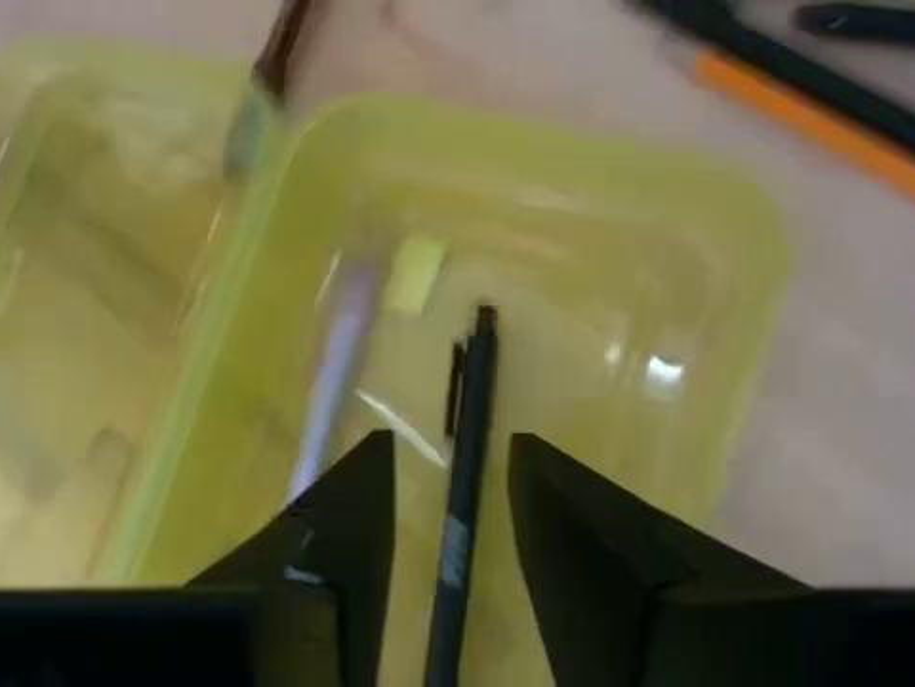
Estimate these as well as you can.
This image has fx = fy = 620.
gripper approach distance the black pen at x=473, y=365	84 millimeters
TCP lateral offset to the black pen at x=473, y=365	right: 14 millimeters
